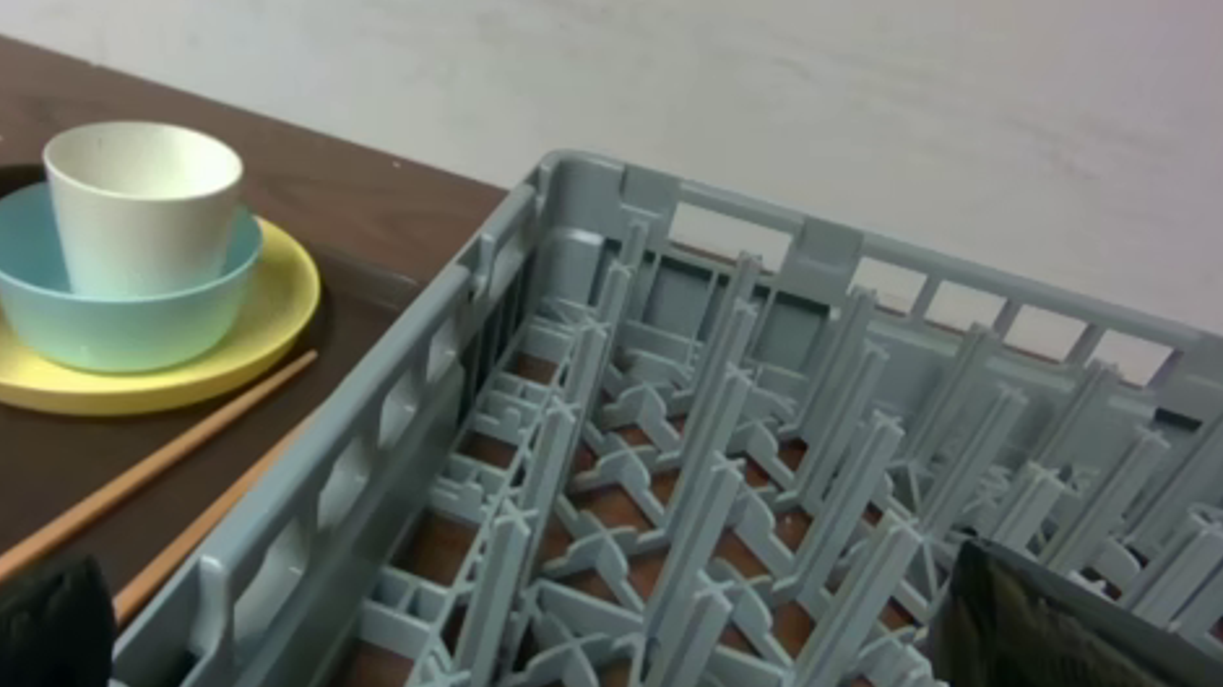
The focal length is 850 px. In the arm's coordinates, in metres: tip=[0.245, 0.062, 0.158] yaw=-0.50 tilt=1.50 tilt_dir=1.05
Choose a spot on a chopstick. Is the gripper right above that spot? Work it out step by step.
Chopstick: at (92, 508)
Going straight down, the gripper lands: below the picture
Gap right in the picture ≈ -0.126 m
Gap up in the picture ≈ 0.161 m
Picture right, in the arm's axes = (cos(yaw), sin(yaw)) = (cos(-0.50), sin(-0.50)) = (0.878, -0.479)
Picture up, in the arm's axes = (-sin(yaw), cos(yaw)) = (0.479, 0.878)
Move = gap right × picture right + gap up × picture up = -0.126 × (0.878, -0.479) + 0.161 × (0.479, 0.878) = (-0.034, 0.202) m
Target = tip + move = (0.245, 0.062) + (-0.034, 0.202) = (0.211, 0.264) m
Length of the move = √((-0.034)² + 0.202²) = 0.205 m
Lined up (within 0.02 m)? 0.205 ≥ 0.02, so no
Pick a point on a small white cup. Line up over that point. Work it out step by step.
Small white cup: at (144, 175)
Going straight down, the gripper lands: below the picture
Gap right in the picture ≈ -0.150 m
Gap up in the picture ≈ 0.286 m
Picture right, in the arm's axes = (cos(yaw), sin(yaw)) = (cos(-0.50), sin(-0.50)) = (0.878, -0.479)
Picture up, in the arm's axes = (-sin(yaw), cos(yaw)) = (0.479, 0.878)
Move = gap right × picture right + gap up × picture up = -0.150 × (0.878, -0.479) + 0.286 × (0.479, 0.878) = (0.005, 0.323) m
Target = tip + move = (0.245, 0.062) + (0.005, 0.323) = (0.250, 0.385) m
Length of the move = √(0.005² + 0.323²) = 0.323 m
Lined up before moving (within 0.02 m)? 0.323 ≥ 0.02, so no
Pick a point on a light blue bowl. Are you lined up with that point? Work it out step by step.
Light blue bowl: at (110, 336)
Going straight down, the gripper lands: below the picture
Gap right in the picture ≈ -0.145 m
Gap up in the picture ≈ 0.231 m
Picture right, in the arm's axes = (cos(yaw), sin(yaw)) = (cos(-0.50), sin(-0.50)) = (0.878, -0.479)
Picture up, in the arm's axes = (-sin(yaw), cos(yaw)) = (0.479, 0.878)
Move = gap right × picture right + gap up × picture up = -0.145 × (0.878, -0.479) + 0.231 × (0.479, 0.878) = (-0.017, 0.272) m
Target = tip + move = (0.245, 0.062) + (-0.017, 0.272) = (0.228, 0.334) m
Length of the move = √((-0.017)² + 0.272²) = 0.273 m
Lined up (within 0.02 m)? 0.273 ≥ 0.02, so no
